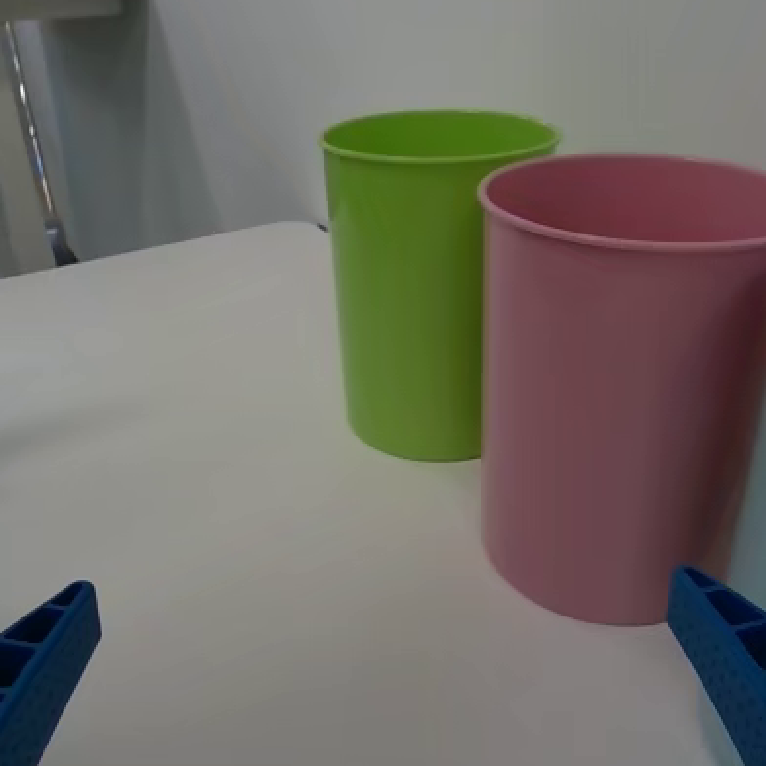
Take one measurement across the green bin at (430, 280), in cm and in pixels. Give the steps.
Physical size ≈ 26.8 cm
Edges: (438, 110), (438, 462)
Size in the image = 462 - 110 = 352 px
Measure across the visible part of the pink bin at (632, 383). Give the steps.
Physical size ≈ 26.3 cm
Edges: (652, 157), (652, 624)
Size in the image = 624 - 157 = 467 px
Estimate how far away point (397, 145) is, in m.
0.591
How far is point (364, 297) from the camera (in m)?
0.517
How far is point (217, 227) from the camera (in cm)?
146.5
